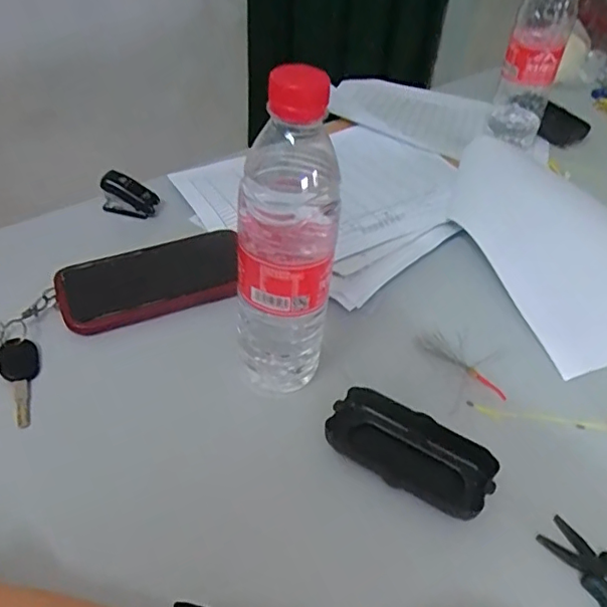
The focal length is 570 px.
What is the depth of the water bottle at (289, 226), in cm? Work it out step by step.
Endpoints: (297, 62), (281, 392)
True size ~ 20.9 cm
Size in the image = sqrt((297 - 281)**2 + (392 - 62)**2) = 330 px
Distance from the camera = focal length * true size / size in the image = 570 * 20.9 / 330 = 36.1 cm
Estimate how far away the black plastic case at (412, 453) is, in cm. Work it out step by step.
Endpoints: (332, 408), (495, 489)
True size ~ 12.3 cm
Size in the image = sqrt((495 - 332)**2 + (489 - 408)**2) = 182 px
Distance from the camera = focal length * true size / size in the image = 570 * 12.3 / 182 = 38.5 cm
